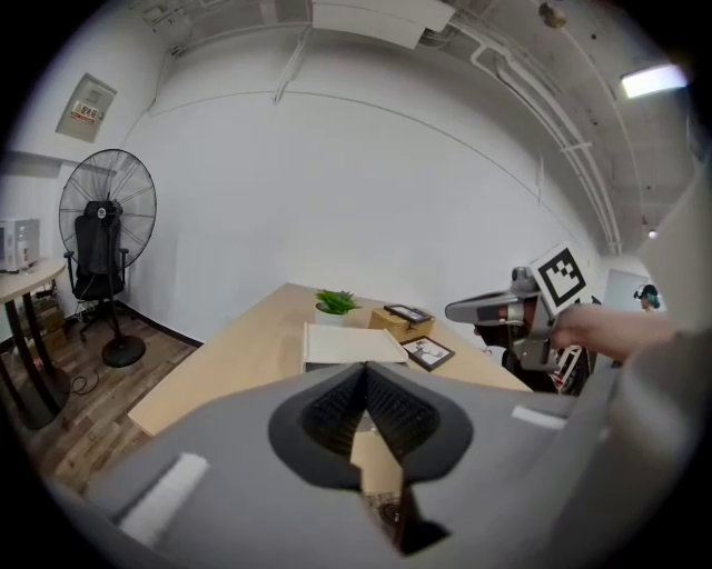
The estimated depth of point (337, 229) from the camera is one thousand nineteen millimetres.
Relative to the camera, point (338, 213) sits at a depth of nine hundred ninety-nine millimetres.
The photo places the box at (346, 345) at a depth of three hundred seventy-nine millimetres.
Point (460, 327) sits one thousand two hundred ninety-one millimetres from the camera.
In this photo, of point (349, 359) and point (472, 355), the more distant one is point (472, 355).
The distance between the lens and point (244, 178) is eight hundred sixty-four millimetres.
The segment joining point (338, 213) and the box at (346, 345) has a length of eight hundred fifty-five millimetres.
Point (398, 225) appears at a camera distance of one thousand sixty-one millimetres.
